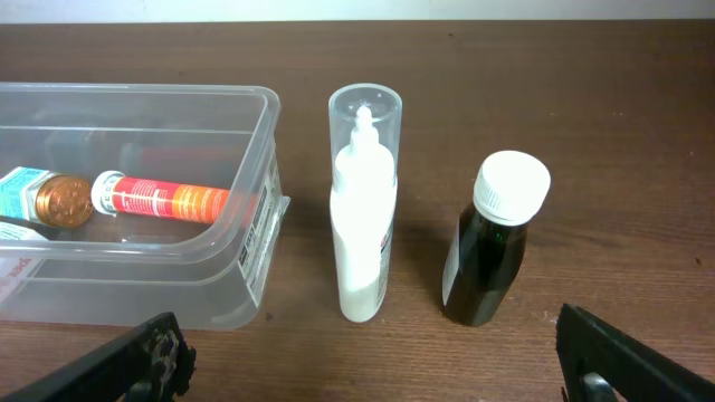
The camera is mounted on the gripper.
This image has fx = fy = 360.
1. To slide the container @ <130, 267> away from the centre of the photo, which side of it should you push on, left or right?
right
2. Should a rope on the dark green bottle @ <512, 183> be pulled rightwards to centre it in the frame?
no
